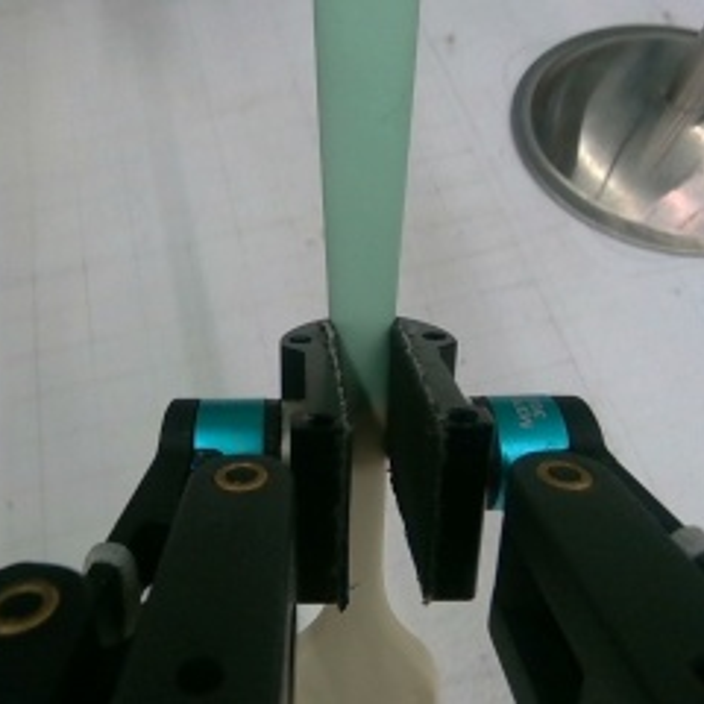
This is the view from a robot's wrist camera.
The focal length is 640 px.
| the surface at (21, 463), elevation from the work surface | 0 millimeters |
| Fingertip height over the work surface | 130 millimeters |
